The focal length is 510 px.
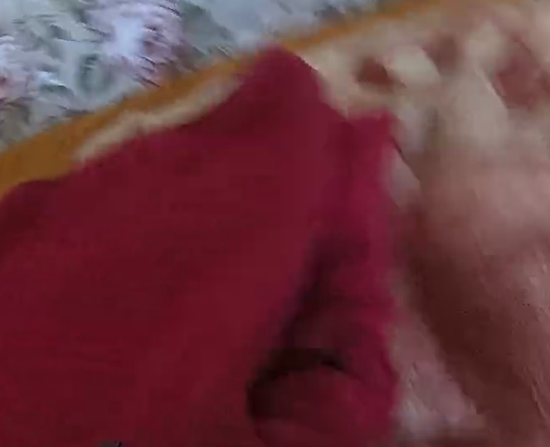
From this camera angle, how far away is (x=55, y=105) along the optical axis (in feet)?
1.502

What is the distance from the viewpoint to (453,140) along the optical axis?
23.4 centimetres

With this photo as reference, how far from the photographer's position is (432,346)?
16.9 centimetres

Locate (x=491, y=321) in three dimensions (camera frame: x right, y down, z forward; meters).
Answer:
(0.076, 0.031, 0.165)

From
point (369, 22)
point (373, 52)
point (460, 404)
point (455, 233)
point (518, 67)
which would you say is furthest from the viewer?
point (369, 22)

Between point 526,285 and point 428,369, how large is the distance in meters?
0.048

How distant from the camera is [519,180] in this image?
0.202 metres

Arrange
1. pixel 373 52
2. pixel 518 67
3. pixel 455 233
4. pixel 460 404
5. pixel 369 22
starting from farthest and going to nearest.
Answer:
pixel 369 22 > pixel 373 52 > pixel 518 67 > pixel 455 233 > pixel 460 404

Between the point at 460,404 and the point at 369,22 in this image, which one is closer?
the point at 460,404

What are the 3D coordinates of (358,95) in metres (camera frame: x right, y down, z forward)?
(0.049, -0.075, 0.290)

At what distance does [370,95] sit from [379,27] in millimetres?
102

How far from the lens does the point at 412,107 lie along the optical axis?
26.4 cm

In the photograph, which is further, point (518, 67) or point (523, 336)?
point (518, 67)

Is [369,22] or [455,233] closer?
[455,233]

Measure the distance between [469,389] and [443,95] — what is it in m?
0.166

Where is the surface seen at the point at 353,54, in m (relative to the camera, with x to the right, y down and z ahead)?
(0.055, -0.115, 0.332)

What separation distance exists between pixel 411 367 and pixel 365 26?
0.279 metres

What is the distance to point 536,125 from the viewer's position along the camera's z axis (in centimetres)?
22.4

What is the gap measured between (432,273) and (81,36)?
377 mm

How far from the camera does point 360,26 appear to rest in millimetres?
368

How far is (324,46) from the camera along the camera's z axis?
0.360 m

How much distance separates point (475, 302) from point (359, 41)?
23.4 centimetres

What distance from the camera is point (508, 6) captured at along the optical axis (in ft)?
0.999
